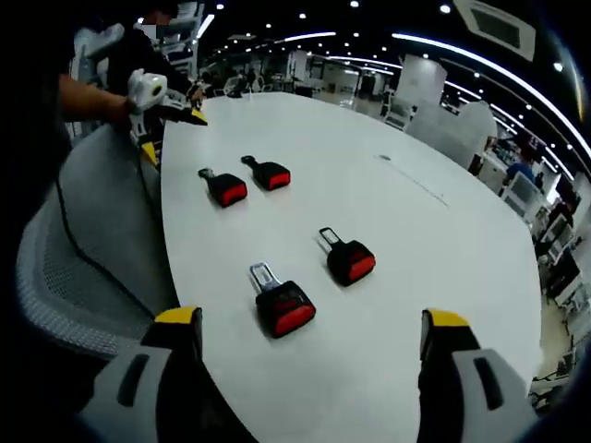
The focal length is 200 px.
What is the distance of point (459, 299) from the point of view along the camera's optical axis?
0.23m

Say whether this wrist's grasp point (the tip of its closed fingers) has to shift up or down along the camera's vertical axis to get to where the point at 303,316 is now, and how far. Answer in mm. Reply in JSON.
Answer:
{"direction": "down", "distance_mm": 25}

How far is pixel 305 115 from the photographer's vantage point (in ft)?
2.66

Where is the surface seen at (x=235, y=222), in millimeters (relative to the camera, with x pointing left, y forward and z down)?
(95, 272, -5)

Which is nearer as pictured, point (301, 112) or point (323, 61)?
point (301, 112)

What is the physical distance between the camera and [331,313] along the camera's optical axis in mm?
201

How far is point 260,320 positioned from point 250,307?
0.059ft

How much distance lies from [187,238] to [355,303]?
23.4 centimetres

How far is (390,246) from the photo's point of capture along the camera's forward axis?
29.0cm

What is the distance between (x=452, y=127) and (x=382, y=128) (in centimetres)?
44.8

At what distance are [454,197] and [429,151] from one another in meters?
0.51

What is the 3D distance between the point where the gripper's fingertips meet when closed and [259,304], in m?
0.07

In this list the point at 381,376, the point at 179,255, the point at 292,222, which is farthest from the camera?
the point at 292,222

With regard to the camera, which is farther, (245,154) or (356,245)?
(245,154)

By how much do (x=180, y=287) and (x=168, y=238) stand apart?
0.08m

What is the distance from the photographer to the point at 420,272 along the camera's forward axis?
10.30 inches

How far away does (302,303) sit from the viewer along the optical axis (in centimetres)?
17.9

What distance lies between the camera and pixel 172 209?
267mm

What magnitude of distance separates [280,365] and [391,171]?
54.2 centimetres

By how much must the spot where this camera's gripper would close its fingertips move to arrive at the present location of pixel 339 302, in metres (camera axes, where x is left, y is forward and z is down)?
(-0.040, 0.087, 0.027)

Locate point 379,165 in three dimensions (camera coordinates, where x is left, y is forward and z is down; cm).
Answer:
(-22.7, 51.6, -17.6)

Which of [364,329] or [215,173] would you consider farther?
[215,173]

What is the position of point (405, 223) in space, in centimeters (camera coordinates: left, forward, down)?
(-20.3, 34.2, -0.5)

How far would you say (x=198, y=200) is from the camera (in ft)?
0.96

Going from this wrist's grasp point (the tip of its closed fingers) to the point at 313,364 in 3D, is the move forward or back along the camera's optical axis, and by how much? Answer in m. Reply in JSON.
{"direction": "forward", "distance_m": 0.032}

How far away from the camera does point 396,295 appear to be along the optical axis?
22.8cm

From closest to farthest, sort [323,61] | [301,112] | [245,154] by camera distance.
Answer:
1. [245,154]
2. [301,112]
3. [323,61]
